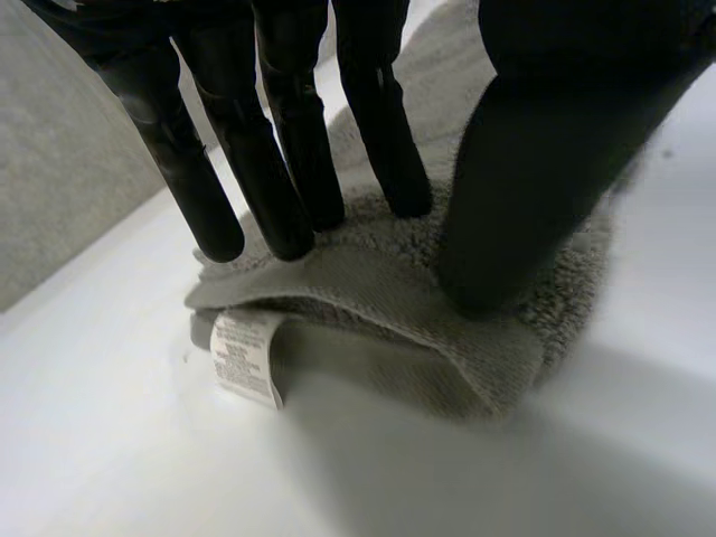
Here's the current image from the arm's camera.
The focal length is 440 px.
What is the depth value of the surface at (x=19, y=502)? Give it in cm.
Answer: Approximately 21.1 centimeters.
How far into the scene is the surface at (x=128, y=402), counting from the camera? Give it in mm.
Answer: Approximately 231 millimeters.
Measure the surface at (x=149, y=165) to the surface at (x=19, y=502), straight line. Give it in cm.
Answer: Approximately 56.2 centimeters.
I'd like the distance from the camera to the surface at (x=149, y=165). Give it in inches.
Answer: Approximately 26.5 inches.
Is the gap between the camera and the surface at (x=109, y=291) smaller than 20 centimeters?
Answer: Nope.
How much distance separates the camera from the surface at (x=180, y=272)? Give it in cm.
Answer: Approximately 33.9 centimeters.
